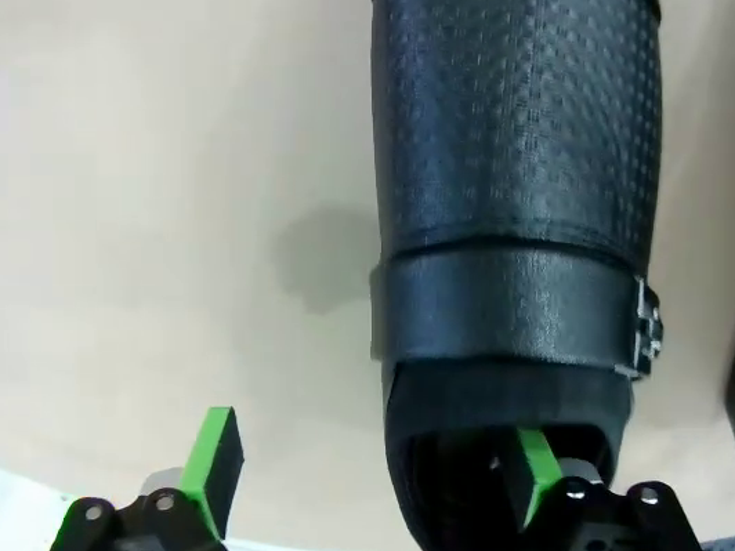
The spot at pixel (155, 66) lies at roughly 6.6 inches from the camera.
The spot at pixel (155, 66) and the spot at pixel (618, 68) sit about 6.2 inches from each other.
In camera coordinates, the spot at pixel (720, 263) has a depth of 6.8 inches.
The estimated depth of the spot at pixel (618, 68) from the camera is 4.1 inches.
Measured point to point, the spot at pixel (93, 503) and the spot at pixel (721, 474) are 12.8 inches apart.
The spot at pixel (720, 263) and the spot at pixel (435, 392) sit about 6.1 inches from each other.
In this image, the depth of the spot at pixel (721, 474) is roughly 9.4 inches.
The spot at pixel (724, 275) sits 6.9 inches from the camera.
